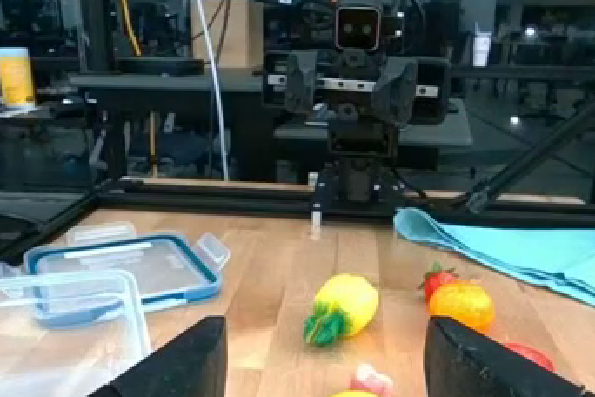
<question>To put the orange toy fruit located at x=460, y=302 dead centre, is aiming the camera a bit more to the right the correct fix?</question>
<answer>yes</answer>
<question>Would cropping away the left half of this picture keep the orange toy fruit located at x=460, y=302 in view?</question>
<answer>yes</answer>
